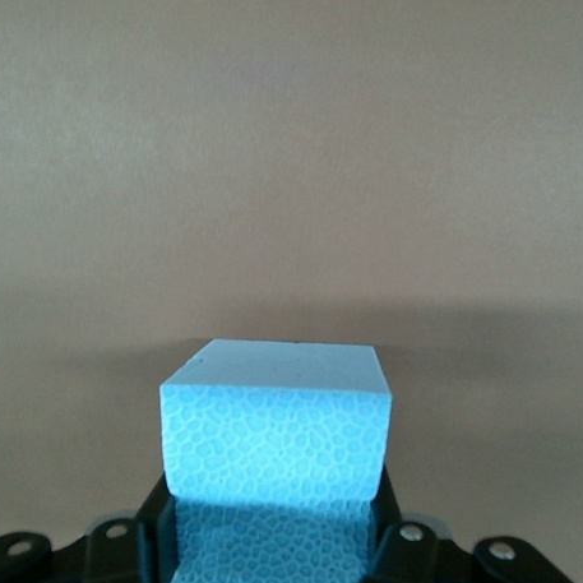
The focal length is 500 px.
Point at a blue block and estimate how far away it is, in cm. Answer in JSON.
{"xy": [277, 426], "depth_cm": 12.7}
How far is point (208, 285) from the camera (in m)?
0.199
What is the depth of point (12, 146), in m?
0.187
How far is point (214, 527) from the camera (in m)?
0.132
